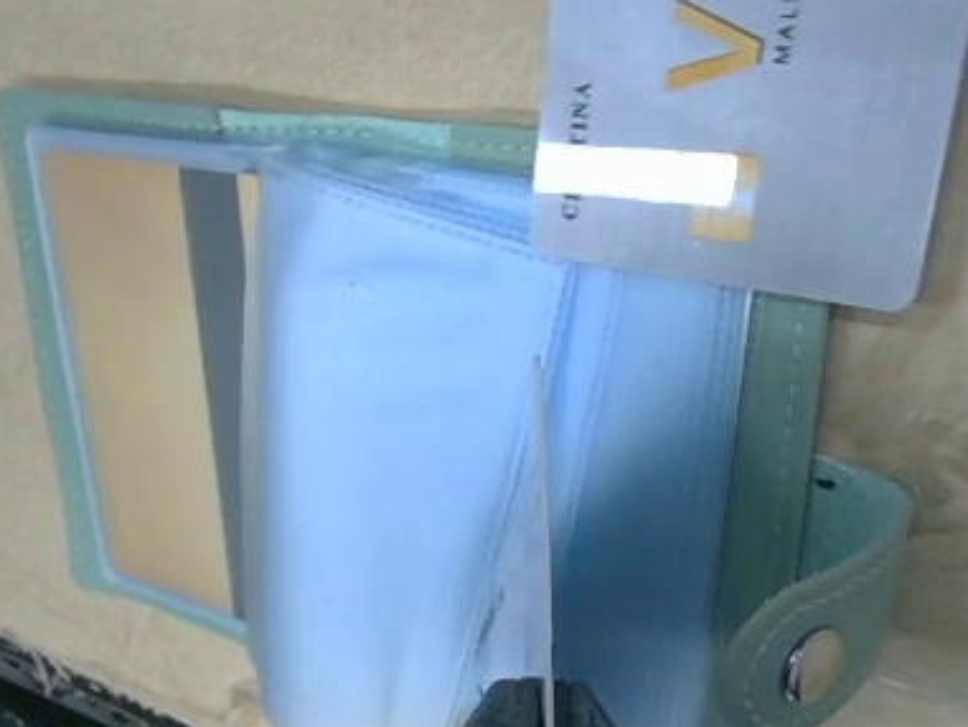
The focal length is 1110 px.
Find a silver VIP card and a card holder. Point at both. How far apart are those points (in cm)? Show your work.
Silver VIP card: at (760, 16), depth: about 14.0 cm
Card holder: at (207, 214), depth: about 18.3 cm
Gap across the image: about 8.6 cm
Depth gap = 18.3 - 14.0 = 4.3 cm
Straight-line distance = sqrt(gap across the image^2 + depth gap^2) = sqrt(8.6^2 + 4.3^2) = 9.6 cm
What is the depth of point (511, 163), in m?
0.163
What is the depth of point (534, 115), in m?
0.160
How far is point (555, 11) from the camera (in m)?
0.152
